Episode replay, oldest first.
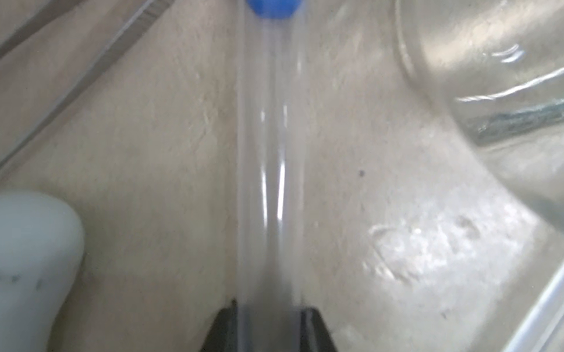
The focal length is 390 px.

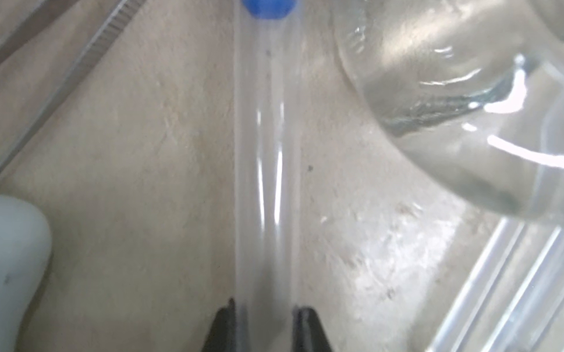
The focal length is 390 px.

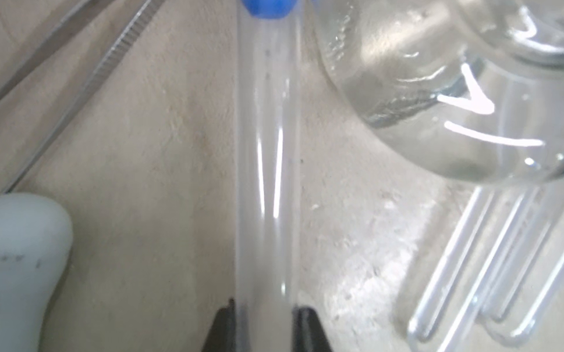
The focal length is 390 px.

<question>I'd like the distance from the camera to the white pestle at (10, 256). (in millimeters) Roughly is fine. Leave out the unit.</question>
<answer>92</answer>
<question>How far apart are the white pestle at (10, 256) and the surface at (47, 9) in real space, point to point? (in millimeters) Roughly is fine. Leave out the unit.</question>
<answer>64</answer>
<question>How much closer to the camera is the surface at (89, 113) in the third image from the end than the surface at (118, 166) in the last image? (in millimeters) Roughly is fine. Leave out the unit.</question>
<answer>22</answer>
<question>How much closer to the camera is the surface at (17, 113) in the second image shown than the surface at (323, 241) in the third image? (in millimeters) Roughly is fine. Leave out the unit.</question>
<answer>27</answer>
